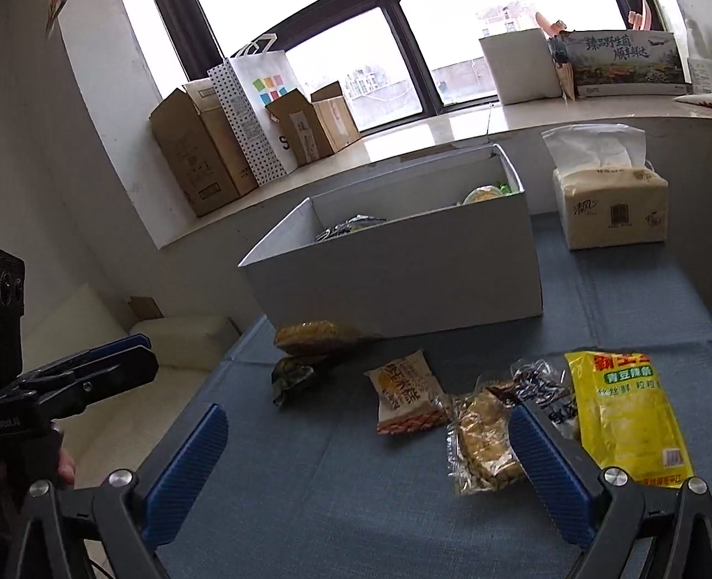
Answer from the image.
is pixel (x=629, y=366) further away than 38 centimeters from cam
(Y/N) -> N.
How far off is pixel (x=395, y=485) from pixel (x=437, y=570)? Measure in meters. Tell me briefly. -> In the real scene, pixel (x=437, y=570) and pixel (x=395, y=485) are separated by 0.071 meters, point to point.
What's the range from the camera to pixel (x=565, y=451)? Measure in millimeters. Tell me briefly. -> The camera is separated from pixel (x=565, y=451) by 71 millimeters.
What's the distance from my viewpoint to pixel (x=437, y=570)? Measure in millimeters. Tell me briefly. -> Pixel (x=437, y=570) appears at a camera distance of 141 millimeters.
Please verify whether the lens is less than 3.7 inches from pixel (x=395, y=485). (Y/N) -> N.
